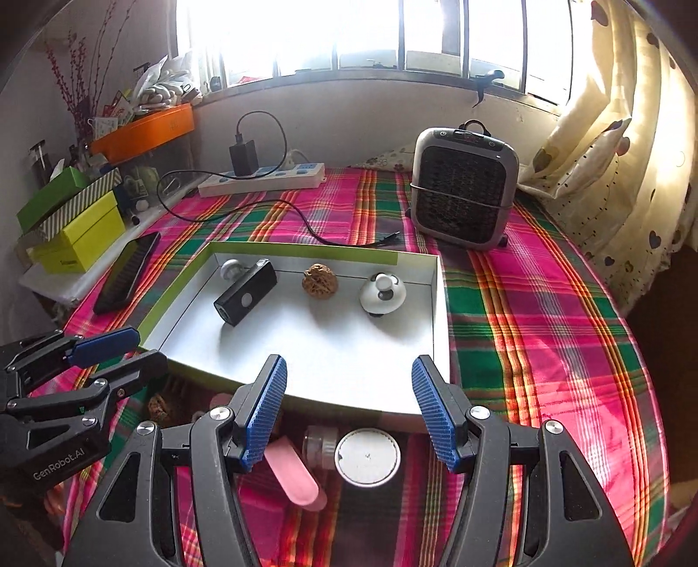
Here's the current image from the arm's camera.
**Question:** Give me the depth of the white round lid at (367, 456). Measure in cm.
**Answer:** about 11.9 cm

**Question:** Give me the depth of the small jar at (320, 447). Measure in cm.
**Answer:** about 12.9 cm

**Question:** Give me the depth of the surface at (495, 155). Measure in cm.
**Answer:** about 20.9 cm

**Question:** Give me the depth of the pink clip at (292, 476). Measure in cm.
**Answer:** about 11.8 cm

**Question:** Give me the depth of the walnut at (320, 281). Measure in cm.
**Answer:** about 22.9 cm

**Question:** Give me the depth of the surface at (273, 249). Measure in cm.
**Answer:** about 25.6 cm

